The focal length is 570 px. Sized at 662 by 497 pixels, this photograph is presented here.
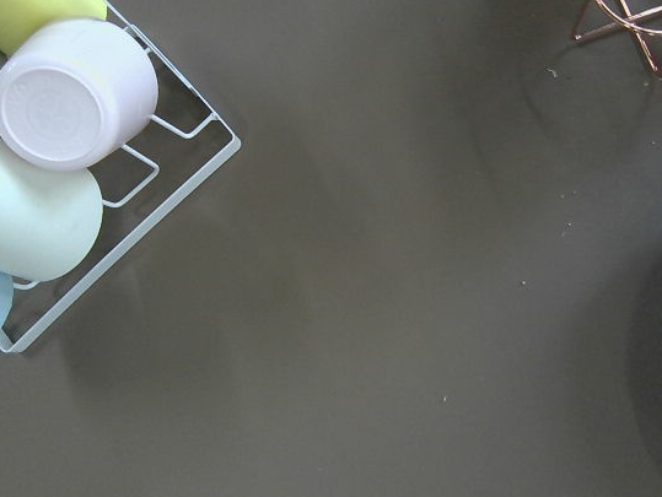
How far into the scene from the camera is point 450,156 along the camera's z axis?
0.394 meters

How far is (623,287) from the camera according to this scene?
361 mm

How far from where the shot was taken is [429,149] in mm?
398

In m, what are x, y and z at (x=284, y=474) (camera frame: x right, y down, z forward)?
(-0.031, 0.151, 0.381)

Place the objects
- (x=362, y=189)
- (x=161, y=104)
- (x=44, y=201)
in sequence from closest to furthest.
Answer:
1. (x=44, y=201)
2. (x=362, y=189)
3. (x=161, y=104)

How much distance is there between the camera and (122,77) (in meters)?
0.298

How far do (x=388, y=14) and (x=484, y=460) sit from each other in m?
0.318

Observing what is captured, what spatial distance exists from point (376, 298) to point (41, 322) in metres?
0.246

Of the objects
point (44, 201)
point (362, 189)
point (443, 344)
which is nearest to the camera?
point (44, 201)

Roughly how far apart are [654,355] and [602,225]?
88mm

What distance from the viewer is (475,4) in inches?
16.10

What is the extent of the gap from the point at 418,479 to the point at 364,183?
20.1cm

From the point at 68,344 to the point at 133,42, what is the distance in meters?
0.223

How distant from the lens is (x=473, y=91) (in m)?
0.399

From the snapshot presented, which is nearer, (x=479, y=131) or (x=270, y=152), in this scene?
(x=479, y=131)

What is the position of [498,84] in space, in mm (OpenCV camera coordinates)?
(117, -115, 396)

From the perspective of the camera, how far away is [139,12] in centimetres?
45.8

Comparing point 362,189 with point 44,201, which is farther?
point 362,189

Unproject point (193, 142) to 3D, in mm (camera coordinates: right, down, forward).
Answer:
(-102, -79, 429)

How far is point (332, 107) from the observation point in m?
0.416

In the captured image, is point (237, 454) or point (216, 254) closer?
point (237, 454)

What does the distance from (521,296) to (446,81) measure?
0.159 m

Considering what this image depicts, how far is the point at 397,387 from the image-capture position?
37.6 centimetres
